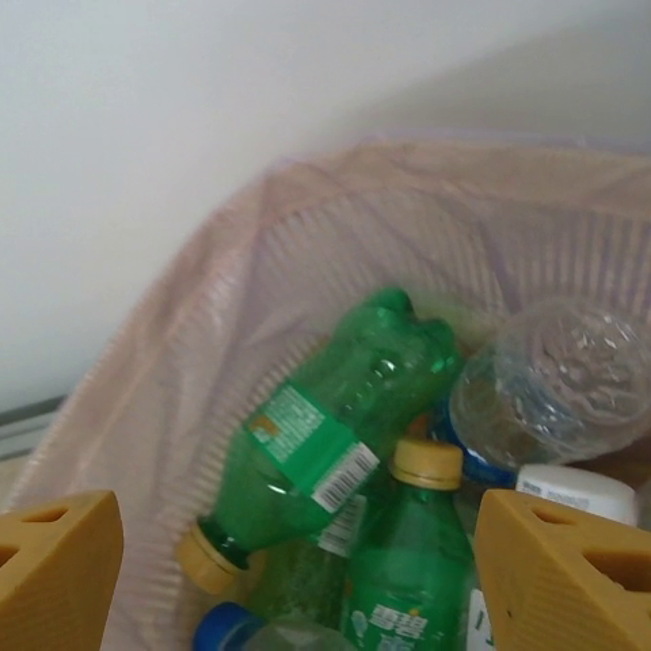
(1) If the white cap near (594, 494) and the green bottle near (305, 450) were packed into a tray keeping their left-to-right order from the photo, which end would the green bottle near (305, 450) go in, left or right? Format: JSON
Solution: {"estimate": "left"}
(2) Quick one: tapping the white cap near (594, 494) to move it farther from the green bottle near (305, 450). left or right side, as seen in the image? Format: JSON
Solution: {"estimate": "left"}
